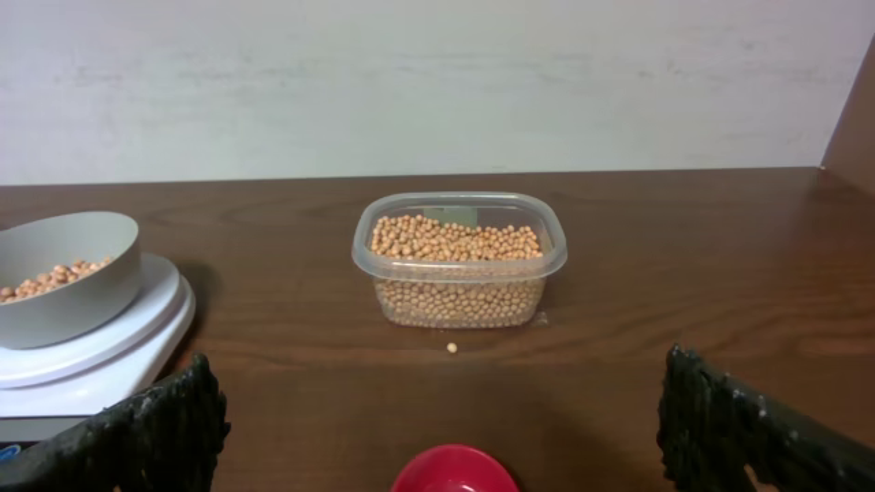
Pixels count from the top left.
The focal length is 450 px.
How much does the wrist need to advance for the fingertips to be even with the scale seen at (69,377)? Report lengths in inches. A rough figure will do. Just the number. 6
Going 4 inches along the direction the fingers point: short of the bowl seen at (44,319) still? yes
I need the distance from the fingertips to the scoop seen at (451,469). Report lengths in inches. A rough figure will do. Just the number. 6
